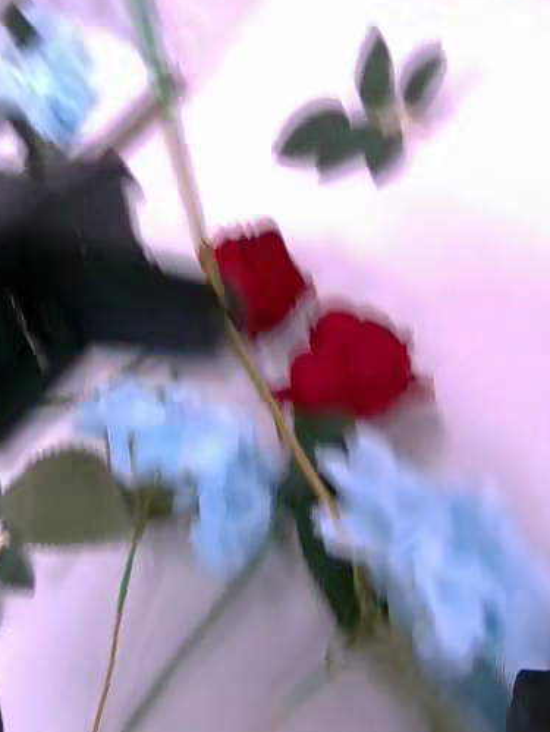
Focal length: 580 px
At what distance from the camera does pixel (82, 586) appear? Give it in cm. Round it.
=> 42cm.
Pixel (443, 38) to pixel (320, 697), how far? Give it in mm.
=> 495mm.
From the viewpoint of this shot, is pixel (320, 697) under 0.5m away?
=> Yes.
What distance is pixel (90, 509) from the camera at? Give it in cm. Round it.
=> 40cm.
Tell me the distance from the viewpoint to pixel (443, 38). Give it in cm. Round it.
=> 49cm.
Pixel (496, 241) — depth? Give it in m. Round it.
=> 0.39m.
